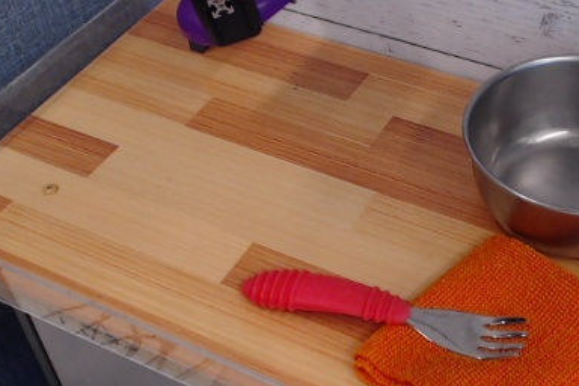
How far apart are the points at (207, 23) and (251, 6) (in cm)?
2.3
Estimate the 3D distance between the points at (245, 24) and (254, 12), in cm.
1.4
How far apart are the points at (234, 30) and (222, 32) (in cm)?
0.6
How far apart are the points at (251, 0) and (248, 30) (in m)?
0.025
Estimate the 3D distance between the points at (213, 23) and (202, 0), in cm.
1.9
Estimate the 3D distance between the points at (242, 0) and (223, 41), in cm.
3.2
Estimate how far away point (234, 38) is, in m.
0.470
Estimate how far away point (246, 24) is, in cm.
46.6
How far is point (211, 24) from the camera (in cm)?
45.2
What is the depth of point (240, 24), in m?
0.465
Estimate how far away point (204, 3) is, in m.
0.439
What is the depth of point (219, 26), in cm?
46.2
